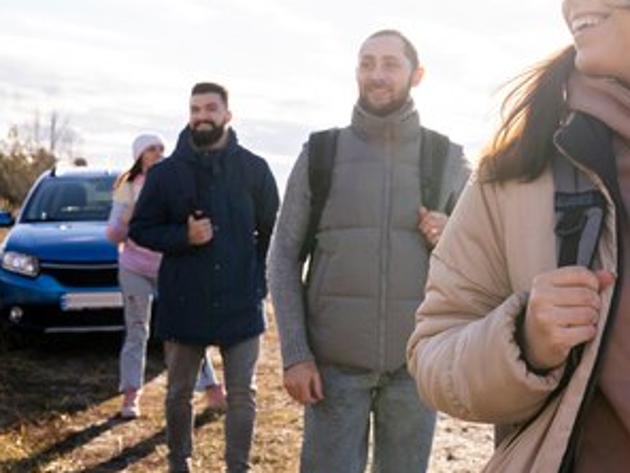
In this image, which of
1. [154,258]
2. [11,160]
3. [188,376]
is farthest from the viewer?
[11,160]

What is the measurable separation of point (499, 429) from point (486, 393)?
29 cm

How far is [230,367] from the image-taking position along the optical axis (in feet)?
20.6

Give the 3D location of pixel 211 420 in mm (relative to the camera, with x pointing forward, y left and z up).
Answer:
(8386, 742, -1344)

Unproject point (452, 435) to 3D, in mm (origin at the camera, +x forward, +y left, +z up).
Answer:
(7866, -974, -1406)

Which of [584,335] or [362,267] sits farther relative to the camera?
[362,267]

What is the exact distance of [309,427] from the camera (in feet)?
14.3

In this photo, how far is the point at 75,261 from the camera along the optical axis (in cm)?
1082

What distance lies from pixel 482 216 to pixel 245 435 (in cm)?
440

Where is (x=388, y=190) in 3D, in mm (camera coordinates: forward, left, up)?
(4321, -287, 179)

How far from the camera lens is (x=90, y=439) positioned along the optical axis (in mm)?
7749

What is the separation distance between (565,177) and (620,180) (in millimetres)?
107

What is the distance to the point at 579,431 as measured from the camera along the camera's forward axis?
5.79ft

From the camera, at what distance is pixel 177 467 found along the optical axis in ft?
21.3

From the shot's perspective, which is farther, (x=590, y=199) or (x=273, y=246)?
(x=273, y=246)

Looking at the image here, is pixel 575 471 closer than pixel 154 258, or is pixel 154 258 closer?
pixel 575 471

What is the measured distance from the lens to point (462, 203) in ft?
6.61

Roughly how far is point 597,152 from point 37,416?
708 centimetres

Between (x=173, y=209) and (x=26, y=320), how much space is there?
4.59 m

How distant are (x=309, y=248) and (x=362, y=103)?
0.61 m

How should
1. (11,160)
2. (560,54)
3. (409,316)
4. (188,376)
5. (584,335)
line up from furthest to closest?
(11,160)
(188,376)
(409,316)
(560,54)
(584,335)

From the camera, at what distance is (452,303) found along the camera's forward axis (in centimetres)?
200

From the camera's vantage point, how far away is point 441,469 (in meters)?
6.89
